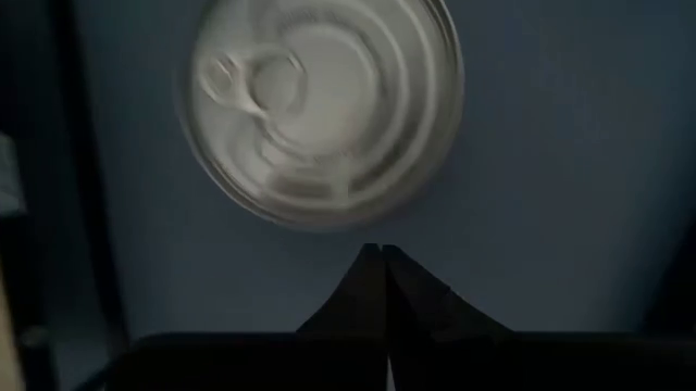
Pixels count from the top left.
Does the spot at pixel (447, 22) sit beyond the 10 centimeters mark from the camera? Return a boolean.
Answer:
true
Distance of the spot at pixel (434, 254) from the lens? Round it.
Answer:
14 centimeters
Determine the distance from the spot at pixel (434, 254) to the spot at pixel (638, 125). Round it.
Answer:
8 centimeters
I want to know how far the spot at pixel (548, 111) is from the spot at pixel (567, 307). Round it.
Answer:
7 centimeters
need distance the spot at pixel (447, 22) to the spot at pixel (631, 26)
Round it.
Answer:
6 centimeters
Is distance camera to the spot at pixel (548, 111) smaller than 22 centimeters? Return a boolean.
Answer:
true
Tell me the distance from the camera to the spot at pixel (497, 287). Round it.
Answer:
14 centimeters
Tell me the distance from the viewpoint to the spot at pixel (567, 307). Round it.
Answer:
13 centimeters
